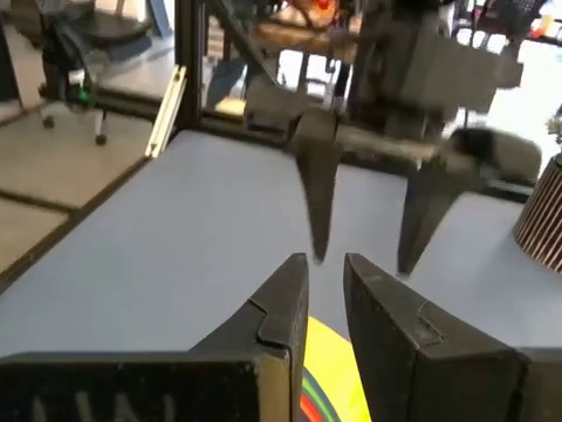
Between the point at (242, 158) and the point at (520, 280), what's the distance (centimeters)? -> approximately 40.7 centimeters
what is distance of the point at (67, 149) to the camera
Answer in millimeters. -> approximately 2235 millimeters
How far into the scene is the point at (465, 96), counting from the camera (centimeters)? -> approximately 17.1 centimeters
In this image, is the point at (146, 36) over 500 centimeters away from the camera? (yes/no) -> no
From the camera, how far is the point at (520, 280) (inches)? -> approximately 16.6 inches
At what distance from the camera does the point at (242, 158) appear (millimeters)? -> approximately 599 millimeters
